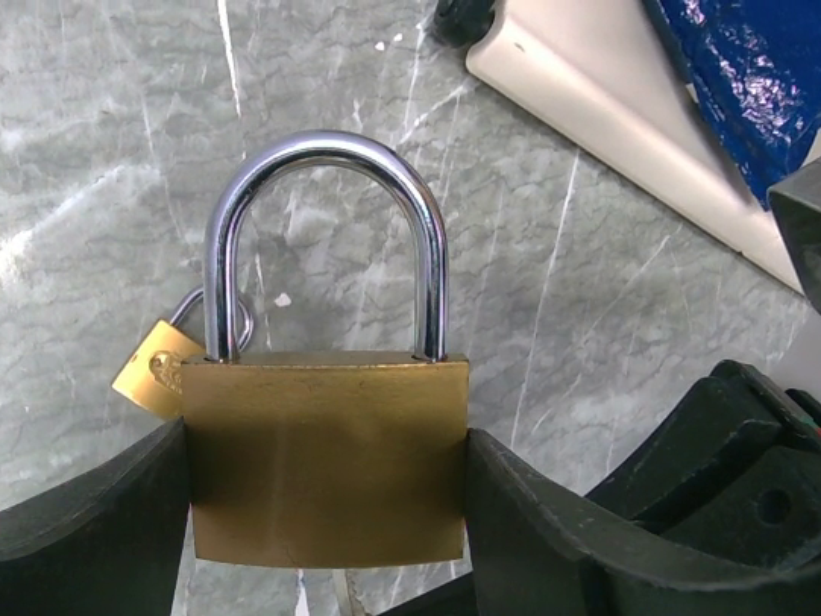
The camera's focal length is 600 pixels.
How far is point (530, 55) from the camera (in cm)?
25.7
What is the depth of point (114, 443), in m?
0.23
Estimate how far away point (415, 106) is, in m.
0.27
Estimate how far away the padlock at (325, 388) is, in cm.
13.7
